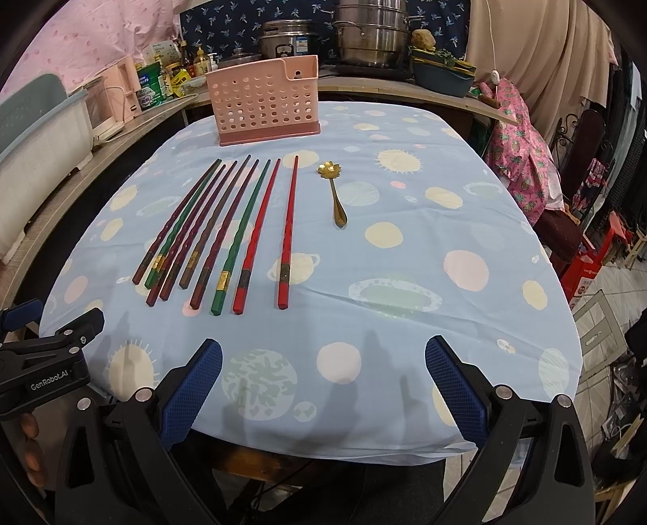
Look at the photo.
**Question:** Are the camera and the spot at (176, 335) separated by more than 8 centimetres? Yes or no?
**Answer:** yes

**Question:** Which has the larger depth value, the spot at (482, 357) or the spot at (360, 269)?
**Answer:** the spot at (360, 269)

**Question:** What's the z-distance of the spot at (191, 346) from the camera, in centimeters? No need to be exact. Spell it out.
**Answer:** seventeen centimetres

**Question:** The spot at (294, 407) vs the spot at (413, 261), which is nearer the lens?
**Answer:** the spot at (294, 407)

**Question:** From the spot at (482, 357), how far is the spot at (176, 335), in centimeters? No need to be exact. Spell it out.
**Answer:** twenty-four centimetres

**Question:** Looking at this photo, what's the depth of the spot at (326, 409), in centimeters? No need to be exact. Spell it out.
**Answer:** fourteen centimetres

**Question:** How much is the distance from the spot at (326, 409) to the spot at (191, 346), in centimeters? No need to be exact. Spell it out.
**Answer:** eleven centimetres

